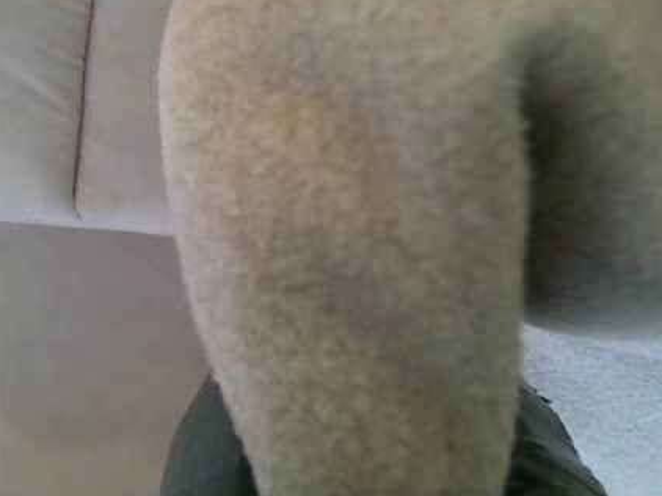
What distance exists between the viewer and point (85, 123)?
0.525 m

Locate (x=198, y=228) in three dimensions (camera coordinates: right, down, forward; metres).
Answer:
(-0.012, -0.002, 0.058)

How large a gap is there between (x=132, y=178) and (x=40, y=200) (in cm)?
8.0

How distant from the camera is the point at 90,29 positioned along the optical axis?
517mm

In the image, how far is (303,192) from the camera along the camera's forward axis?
0.055m

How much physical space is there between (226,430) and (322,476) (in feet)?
0.042

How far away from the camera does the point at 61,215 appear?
53.0 centimetres

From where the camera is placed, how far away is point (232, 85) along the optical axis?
0.185 feet

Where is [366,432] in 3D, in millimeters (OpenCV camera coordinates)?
(3, 16, 56)

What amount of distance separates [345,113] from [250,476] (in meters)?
0.035

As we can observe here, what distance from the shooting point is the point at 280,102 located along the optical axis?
56 mm

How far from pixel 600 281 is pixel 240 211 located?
37 millimetres

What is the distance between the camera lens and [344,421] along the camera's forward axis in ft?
0.184

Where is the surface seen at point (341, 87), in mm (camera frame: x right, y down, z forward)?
(1, -14, 55)

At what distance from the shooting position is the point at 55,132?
51.1 centimetres

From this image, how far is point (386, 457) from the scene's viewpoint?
57 mm
